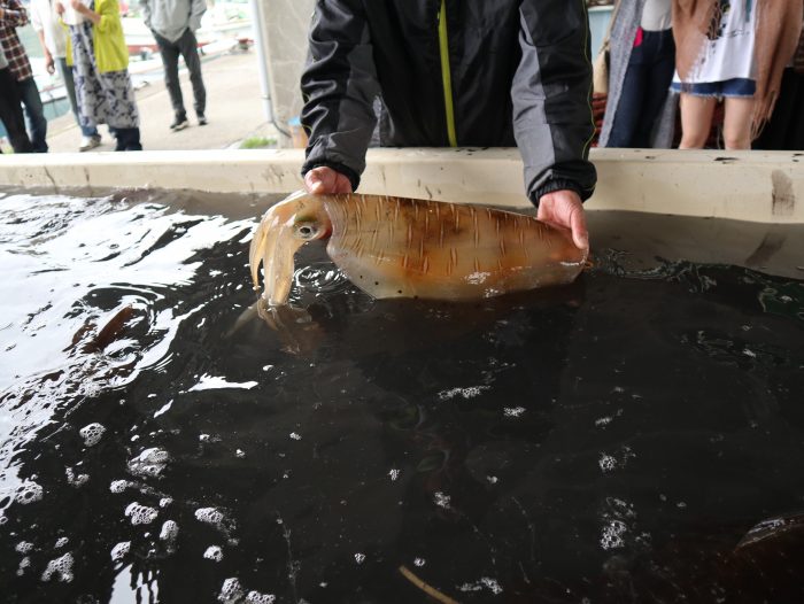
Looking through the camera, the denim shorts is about 4.47 m away.
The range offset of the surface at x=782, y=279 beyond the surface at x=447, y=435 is 0.44 m.
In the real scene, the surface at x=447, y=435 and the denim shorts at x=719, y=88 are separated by 2.74 m, point to point.
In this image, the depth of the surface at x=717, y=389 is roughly 2.89 m.
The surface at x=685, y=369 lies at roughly 2.97 m from the camera.
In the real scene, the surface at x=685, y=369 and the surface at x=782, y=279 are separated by 0.65 m, point to point.
